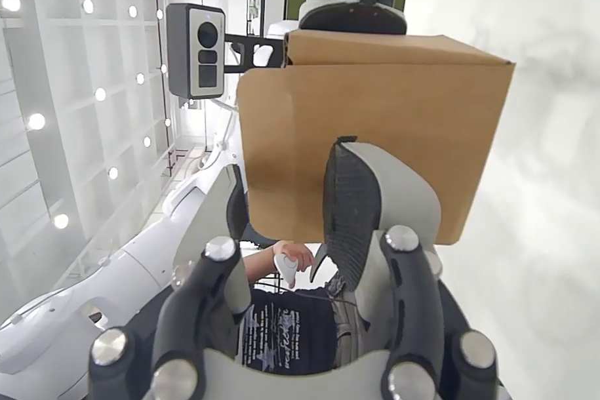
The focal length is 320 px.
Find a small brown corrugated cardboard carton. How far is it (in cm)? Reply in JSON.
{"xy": [426, 100], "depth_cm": 12.1}
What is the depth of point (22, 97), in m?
3.970
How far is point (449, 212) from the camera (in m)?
0.143
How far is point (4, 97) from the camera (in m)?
3.599
